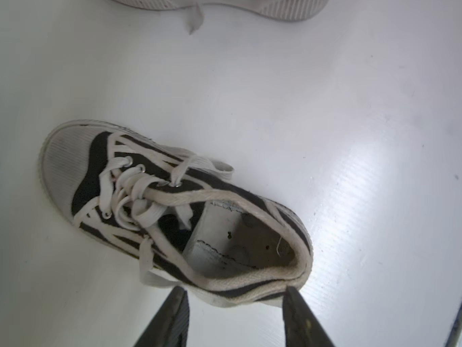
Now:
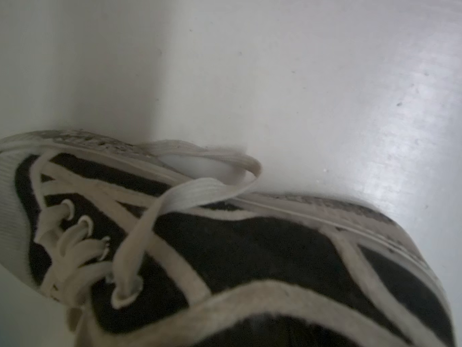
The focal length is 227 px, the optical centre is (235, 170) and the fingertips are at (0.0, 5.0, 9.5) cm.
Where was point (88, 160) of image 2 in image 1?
[139, 144]
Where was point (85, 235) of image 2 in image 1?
[140, 172]
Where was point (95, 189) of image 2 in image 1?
[149, 153]
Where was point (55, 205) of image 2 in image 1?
[121, 157]
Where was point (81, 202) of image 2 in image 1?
[139, 158]
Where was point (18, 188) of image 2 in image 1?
[92, 146]
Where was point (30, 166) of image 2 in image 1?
[108, 135]
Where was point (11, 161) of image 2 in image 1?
[94, 131]
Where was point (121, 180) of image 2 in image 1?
[164, 153]
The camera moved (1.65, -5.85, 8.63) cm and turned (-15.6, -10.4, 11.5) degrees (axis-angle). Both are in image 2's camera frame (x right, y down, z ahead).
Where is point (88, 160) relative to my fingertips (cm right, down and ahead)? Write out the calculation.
Same point in image 1: (139, 144)
Lens distortion: small
With the camera's turn undone = (139, 144) rotated by (15.6, 10.4, -11.5) degrees = (171, 98)
Parallax in x = 171 − 88 = 83 px
Pixels from centre = 171 − 235 = -64 px
Depth = (focal length × move right − pixels from centre × move ahead) / parallax = (227 × 1.65 − (-64) × 8.63) / 83 = (374.55 − (-552.32)) / 83 = 926.87 / 83 = 11.2 cm
Right of the camera = (x − centre x) × depth / focal length = (88 − 235) × 11.2 / 227 = -7.3 cm
Down from the camera = (y − centre y) × depth / focal length = (160 − 170) × 11.2 / 227 = -0.5 cm
Offset = (right, down, depth) − fingertips = (-7.3, -0.5, 11.2) − (0.0, 5.0, 9.5) = (-7.3, -5.5, 1.7) cm
Between the fingers? no
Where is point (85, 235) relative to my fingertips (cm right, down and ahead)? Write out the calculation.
Same point in image 1: (140, 172)
Lens distortion: small
With the camera's turn undone = (140, 172) rotated by (15.6, 10.4, -11.5) degrees = (180, 125)
Parallax in y = 125 − 235 = -110 px
Pixels from centre = 125 − 170 = -45 px
Depth = (focal length × move down − pixels from centre × move ahead) / parallax = (227 × (-5.85) − (-45) × 8.63) / (-110) = (-1327.95 − (-388.35)) / (-110) = -939.6 / (-110) = 8.5 cm
Right of the camera ≈ -5.7 cm
Down from the camera ≈ 2.3 cm
Offset = (right, down, depth) − fingertips = (-5.7, 2.3, 8.5) − (0.0, 5.0, 9.5) = (-5.7, -2.7, -1.0) cm
Between the fingers? no
